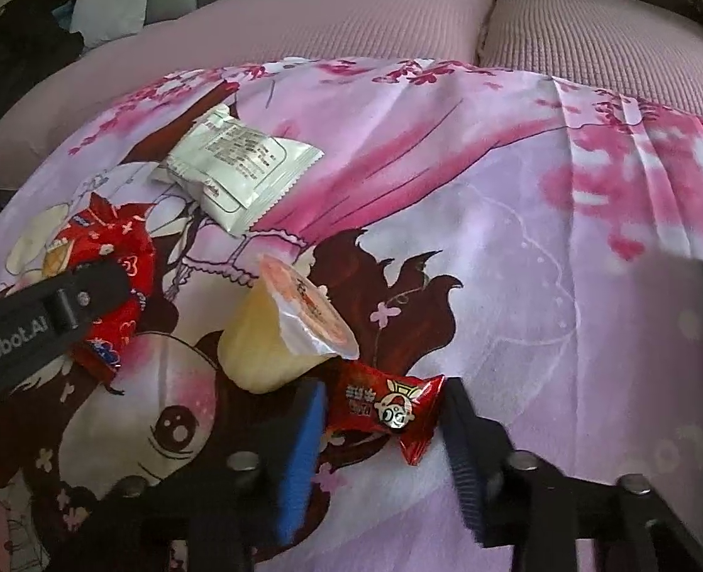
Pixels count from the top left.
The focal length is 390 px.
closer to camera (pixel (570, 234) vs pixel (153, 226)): Pixel (570, 234)
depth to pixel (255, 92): 10 inches
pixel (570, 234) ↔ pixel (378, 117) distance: 5 inches
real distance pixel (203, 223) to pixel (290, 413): 5 inches
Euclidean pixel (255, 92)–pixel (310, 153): 4 inches
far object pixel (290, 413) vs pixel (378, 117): Pixel (378, 117)
